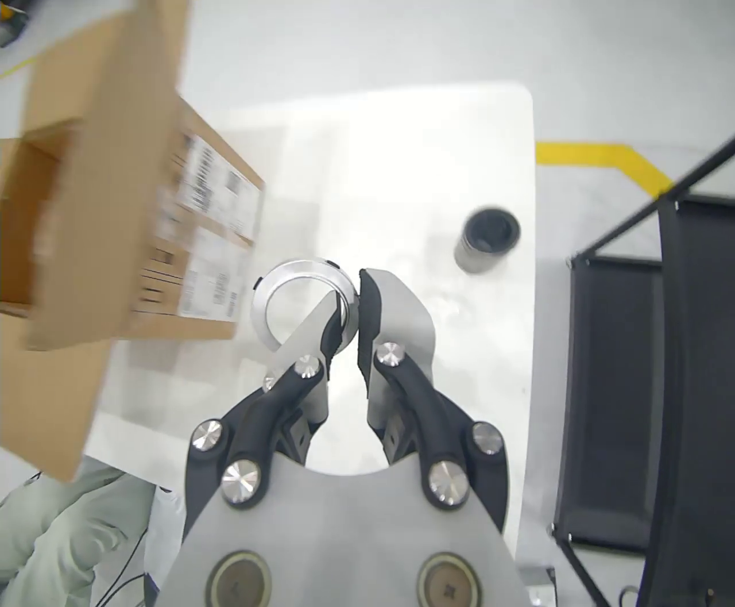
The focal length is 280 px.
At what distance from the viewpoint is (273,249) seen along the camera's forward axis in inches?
15.39

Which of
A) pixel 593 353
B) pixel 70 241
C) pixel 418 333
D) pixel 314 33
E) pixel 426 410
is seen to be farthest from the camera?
pixel 314 33

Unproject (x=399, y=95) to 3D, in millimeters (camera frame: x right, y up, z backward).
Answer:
(66, 291, -385)

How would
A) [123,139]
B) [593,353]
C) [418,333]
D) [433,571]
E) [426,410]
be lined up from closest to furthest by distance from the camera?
[433,571], [426,410], [418,333], [123,139], [593,353]

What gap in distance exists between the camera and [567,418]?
0.734m

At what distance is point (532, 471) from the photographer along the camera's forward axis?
2.432ft

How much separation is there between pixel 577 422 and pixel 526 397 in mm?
657

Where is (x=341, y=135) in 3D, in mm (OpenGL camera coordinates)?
(-20, 234, -397)

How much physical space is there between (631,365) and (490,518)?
0.997 m

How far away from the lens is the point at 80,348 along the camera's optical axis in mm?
229

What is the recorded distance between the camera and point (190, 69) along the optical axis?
4.813ft

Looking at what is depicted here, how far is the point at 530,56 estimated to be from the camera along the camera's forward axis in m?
1.004

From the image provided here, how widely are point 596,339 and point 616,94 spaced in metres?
0.935

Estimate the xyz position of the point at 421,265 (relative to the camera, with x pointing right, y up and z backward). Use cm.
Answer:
(8.1, 3.5, -33.5)

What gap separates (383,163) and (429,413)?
368mm

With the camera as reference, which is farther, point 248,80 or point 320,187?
point 248,80

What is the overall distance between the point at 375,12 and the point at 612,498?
209.3 cm

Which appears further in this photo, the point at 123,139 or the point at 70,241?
the point at 123,139

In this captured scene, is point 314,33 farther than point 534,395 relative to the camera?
Yes

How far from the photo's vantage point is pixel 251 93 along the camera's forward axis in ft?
4.296

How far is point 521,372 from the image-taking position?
28.7 cm

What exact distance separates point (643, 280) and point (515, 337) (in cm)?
79.7

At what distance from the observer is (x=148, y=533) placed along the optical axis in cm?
62.7
